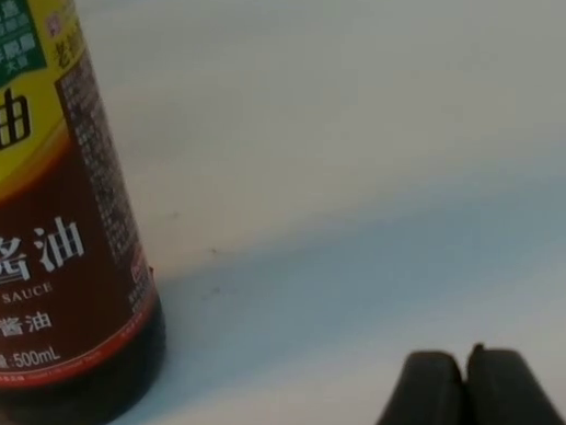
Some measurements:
Euclidean distance the point at (x=203, y=196) to the point at (x=210, y=72) (mm) = 112
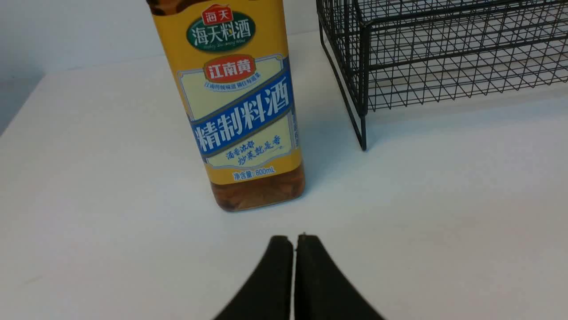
Euclidean distance the point at (x=76, y=295) to the point at (x=247, y=25) (mm) = 221
